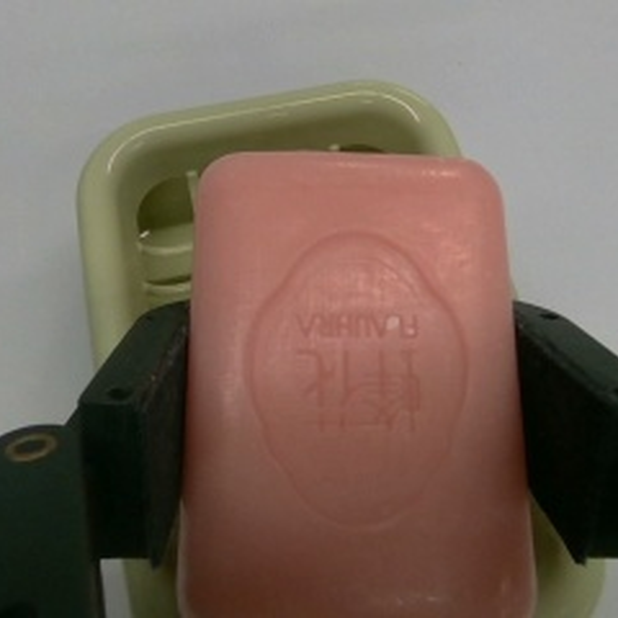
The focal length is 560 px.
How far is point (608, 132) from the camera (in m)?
0.165
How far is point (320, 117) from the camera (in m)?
0.128
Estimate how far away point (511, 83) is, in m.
0.169
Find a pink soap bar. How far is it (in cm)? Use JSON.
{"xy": [356, 508], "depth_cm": 7.2}
